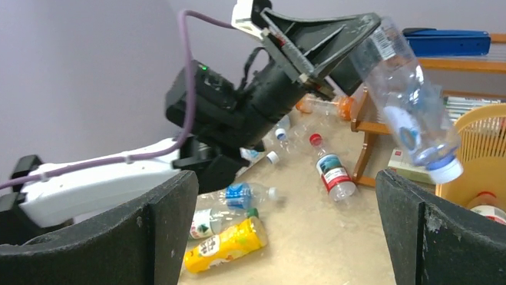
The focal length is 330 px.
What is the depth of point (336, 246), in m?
0.69
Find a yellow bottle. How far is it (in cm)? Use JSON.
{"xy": [241, 239], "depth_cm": 68.3}
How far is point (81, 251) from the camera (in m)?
0.07
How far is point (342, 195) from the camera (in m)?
0.73
